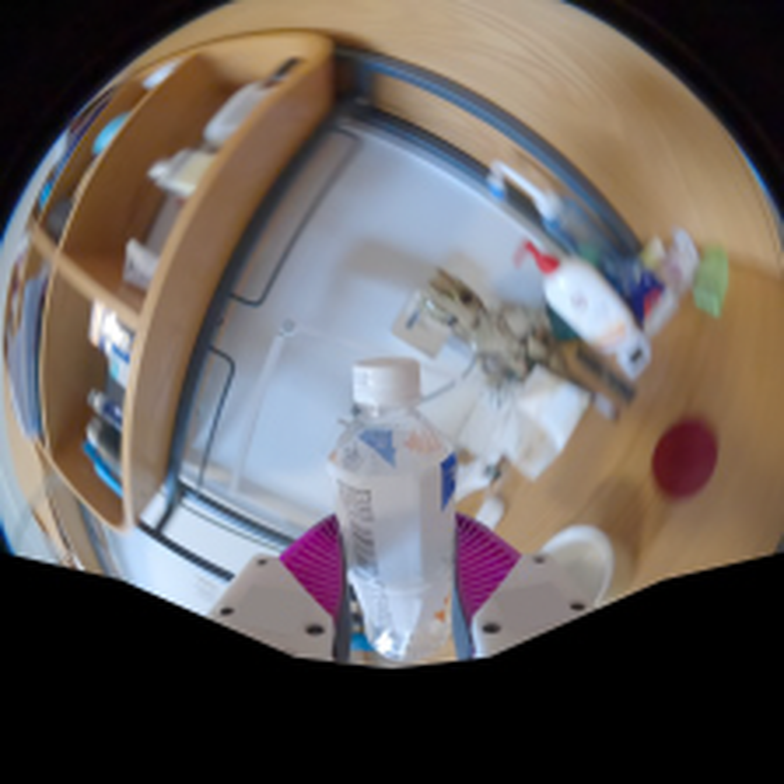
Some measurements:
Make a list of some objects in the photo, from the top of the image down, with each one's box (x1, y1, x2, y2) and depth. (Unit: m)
1. white paper: [458, 368, 588, 480], 0.359 m
2. white bowl: [539, 525, 616, 606], 0.214 m

